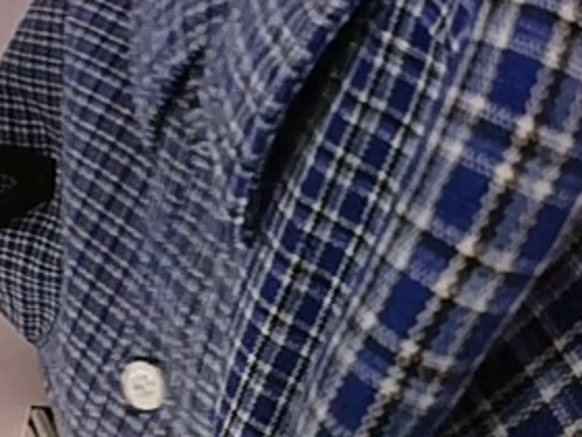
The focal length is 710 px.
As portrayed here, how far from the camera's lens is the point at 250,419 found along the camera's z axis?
10.0cm

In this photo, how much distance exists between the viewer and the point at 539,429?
0.07m

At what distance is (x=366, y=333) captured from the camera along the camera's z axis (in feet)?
0.21

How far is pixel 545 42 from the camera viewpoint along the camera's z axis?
52 mm

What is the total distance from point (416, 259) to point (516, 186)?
0.01 meters

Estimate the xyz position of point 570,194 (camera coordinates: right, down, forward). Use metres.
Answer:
(0.023, -0.002, 0.056)

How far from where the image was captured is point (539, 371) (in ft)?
0.23

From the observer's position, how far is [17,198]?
0.832ft

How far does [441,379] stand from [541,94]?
0.086ft

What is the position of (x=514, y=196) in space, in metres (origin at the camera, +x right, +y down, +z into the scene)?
(0.018, -0.002, 0.056)

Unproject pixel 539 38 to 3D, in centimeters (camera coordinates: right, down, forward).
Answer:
(2.0, -1.4, 5.3)

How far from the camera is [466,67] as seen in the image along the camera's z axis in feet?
0.19

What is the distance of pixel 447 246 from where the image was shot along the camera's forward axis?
0.191 ft

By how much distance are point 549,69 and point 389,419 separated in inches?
1.32

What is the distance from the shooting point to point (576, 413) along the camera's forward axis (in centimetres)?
7.0
